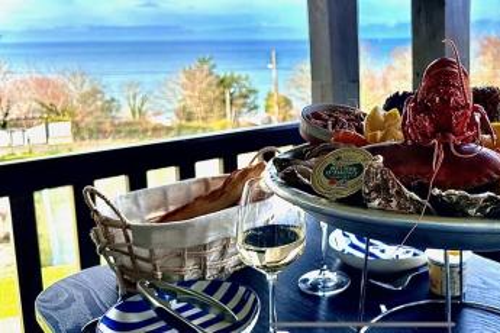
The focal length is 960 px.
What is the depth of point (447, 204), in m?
1.016
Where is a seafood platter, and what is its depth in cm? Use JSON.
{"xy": [457, 168], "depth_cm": 108.9}
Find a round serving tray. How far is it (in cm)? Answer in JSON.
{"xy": [461, 225], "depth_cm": 98.8}
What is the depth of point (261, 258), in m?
1.200
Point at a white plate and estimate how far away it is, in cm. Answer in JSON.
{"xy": [377, 254], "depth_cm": 150.0}
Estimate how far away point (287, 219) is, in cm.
125.1
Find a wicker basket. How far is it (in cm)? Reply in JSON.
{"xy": [163, 239], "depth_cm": 130.3}
